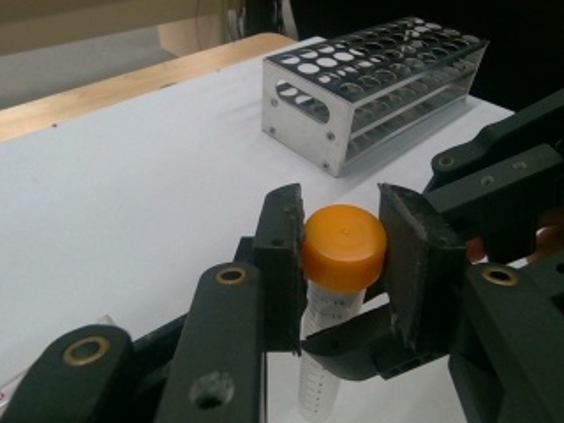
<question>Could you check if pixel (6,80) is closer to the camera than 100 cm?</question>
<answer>Nope.</answer>
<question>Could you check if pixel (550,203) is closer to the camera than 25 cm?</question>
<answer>Yep.</answer>
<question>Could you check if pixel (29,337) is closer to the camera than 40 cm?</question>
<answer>Yep.</answer>
